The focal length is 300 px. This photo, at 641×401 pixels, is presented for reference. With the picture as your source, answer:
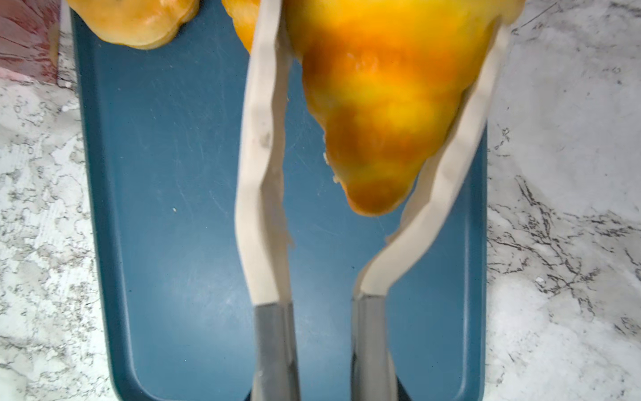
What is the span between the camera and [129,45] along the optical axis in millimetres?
203

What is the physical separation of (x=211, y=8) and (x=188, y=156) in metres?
0.093

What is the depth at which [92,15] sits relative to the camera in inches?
7.80

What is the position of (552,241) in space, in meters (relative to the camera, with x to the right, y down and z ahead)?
(0.150, 0.025, 0.187)

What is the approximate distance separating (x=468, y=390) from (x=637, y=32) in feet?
0.759

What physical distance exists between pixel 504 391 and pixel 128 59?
339 mm

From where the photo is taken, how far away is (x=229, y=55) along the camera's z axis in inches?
8.16

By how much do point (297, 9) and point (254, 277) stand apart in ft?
0.239

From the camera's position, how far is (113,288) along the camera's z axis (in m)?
0.228

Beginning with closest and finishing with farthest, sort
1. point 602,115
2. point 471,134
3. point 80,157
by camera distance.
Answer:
point 471,134 → point 602,115 → point 80,157

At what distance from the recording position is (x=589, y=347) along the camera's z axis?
0.609ft

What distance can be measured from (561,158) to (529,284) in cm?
7.8

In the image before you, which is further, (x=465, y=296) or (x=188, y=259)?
(x=188, y=259)

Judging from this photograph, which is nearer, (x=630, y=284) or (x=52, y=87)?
(x=630, y=284)

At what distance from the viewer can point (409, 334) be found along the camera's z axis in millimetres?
198

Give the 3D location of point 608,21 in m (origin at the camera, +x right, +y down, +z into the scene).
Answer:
(0.173, -0.100, 0.178)

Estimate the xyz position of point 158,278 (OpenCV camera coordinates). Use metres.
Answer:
(-0.121, 0.055, 0.225)

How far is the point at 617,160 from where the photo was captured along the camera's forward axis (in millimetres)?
180

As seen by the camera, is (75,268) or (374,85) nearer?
(374,85)

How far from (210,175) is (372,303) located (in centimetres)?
17.4

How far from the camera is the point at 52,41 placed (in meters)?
0.232

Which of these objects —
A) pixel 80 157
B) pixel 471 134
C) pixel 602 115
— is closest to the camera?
pixel 471 134

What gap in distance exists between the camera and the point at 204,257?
0.217 meters
